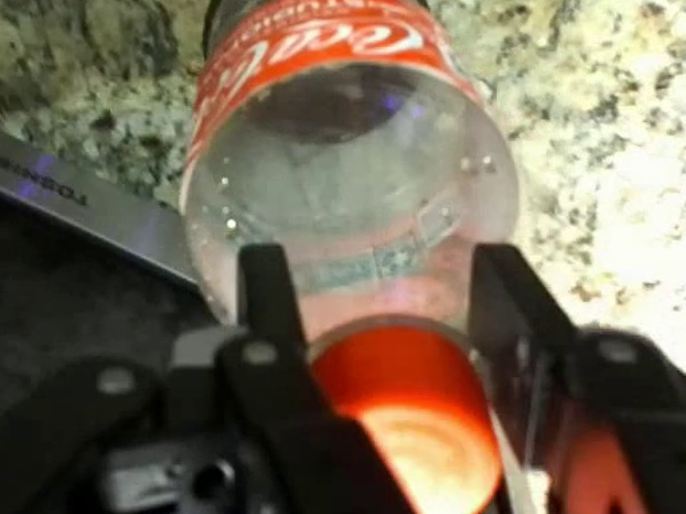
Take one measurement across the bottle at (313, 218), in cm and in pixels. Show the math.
Physical size ≈ 6.7 cm
Edges: (182, 209), (510, 232)
Apparent size = √((510 - 182)² + (232 - 209)²) = 329 px
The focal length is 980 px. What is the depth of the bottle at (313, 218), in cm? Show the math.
Depth = focal length × physical size / apparent size = 980 × 6.7 / 329 = 20.0 cm
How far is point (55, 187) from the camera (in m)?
0.398
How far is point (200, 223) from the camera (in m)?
0.208
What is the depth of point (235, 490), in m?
0.119
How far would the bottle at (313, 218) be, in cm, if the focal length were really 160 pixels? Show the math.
Depth = focal length × physical size / apparent size = 160 × 6.7 / 329 = 3.3 cm
